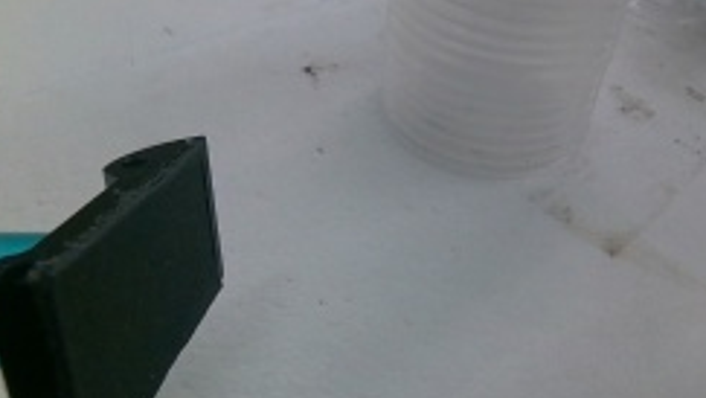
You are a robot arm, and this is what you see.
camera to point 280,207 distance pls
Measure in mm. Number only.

175

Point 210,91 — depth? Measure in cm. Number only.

21.3

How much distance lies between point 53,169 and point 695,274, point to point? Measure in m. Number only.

0.177

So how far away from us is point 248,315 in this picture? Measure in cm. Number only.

14.9

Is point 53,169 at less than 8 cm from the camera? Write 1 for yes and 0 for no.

0

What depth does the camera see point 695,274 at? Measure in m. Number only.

0.162

